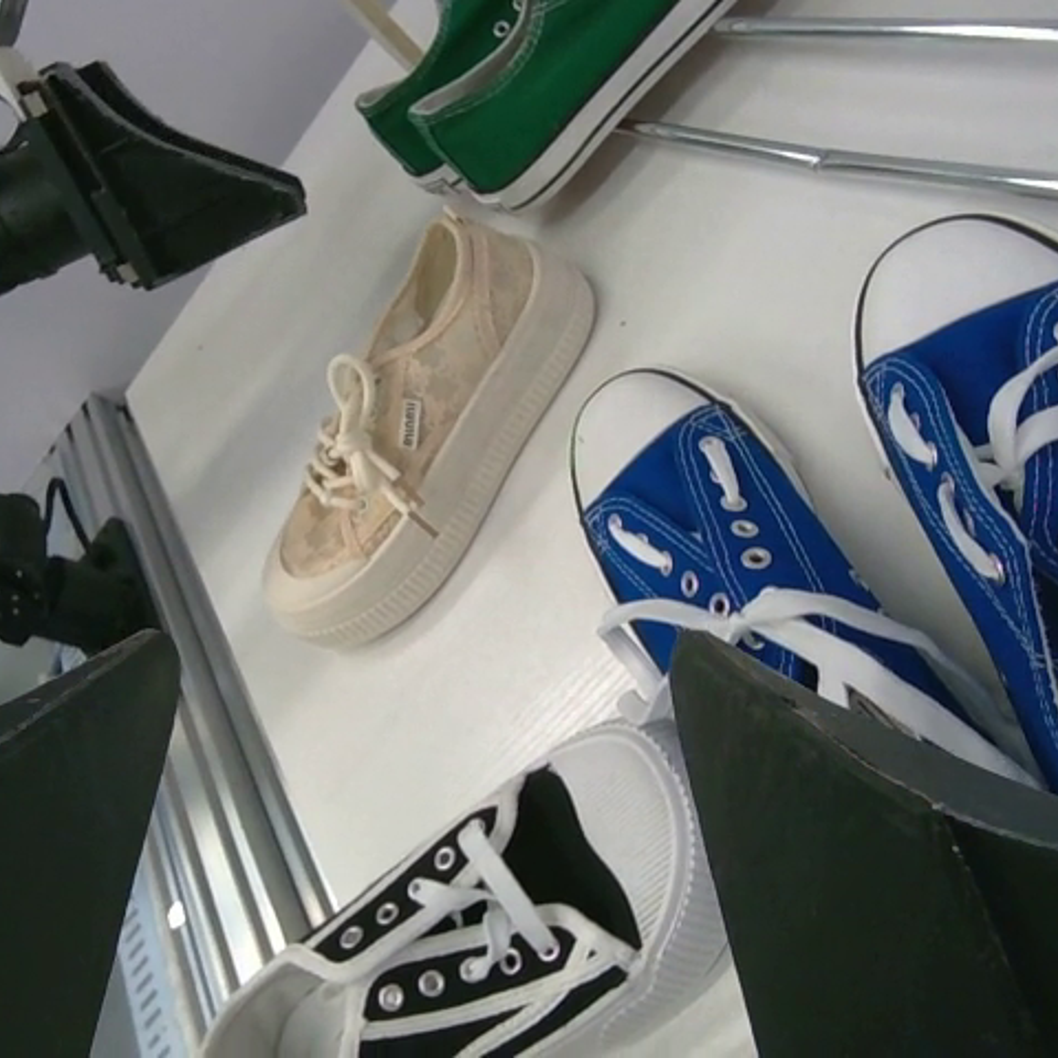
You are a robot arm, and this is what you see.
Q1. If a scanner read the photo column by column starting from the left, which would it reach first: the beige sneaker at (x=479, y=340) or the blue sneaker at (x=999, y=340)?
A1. the beige sneaker

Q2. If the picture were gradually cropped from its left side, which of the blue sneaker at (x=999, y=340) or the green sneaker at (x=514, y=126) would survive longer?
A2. the blue sneaker

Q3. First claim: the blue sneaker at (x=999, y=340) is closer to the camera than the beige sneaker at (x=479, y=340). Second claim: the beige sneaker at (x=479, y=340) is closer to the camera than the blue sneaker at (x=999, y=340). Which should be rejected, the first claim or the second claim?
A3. the second claim

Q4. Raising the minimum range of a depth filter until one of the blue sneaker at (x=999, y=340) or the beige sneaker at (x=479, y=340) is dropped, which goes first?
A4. the blue sneaker

